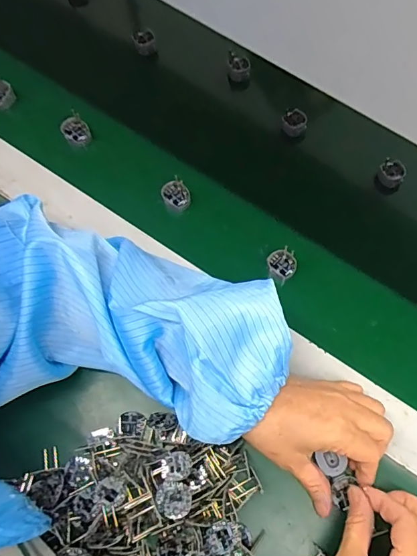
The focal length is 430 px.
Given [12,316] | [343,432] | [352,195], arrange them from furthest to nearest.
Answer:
[352,195]
[12,316]
[343,432]

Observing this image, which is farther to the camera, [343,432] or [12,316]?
[12,316]

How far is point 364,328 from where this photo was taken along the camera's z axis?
0.401m

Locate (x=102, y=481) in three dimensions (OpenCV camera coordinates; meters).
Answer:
(-0.079, 0.160, 0.333)

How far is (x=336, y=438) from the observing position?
28.7 centimetres

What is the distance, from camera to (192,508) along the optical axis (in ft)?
1.038

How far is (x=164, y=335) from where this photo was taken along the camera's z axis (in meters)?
0.328

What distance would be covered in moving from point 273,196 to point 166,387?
615 mm

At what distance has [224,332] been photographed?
296 mm

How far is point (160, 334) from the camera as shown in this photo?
0.325 metres

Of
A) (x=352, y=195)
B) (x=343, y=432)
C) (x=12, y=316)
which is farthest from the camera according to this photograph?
(x=352, y=195)

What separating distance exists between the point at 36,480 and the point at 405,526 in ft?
0.923

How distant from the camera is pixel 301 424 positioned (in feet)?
0.969

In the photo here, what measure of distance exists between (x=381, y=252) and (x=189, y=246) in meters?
0.428

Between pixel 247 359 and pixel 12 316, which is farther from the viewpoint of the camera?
pixel 12 316

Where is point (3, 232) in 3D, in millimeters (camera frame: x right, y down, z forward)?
(-145, -29, 352)

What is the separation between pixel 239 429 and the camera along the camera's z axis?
293 millimetres

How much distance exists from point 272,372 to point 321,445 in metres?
0.065

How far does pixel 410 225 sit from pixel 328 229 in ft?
0.477

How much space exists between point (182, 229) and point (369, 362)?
257 mm

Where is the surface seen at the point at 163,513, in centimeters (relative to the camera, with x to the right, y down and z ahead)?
(-3.1, 17.9, 31.2)

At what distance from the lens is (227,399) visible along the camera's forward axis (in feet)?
0.949
